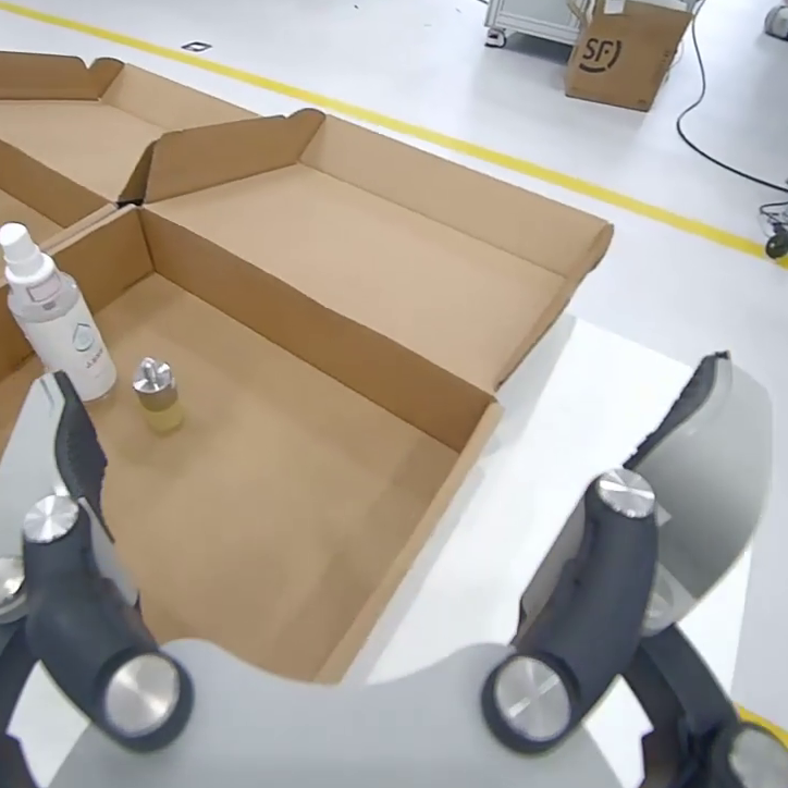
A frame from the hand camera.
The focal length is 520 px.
I need the width of the white spray bottle at (52, 319). Answer in millimetres. No need to be exact. Spell it out. Answer: forty-one millimetres
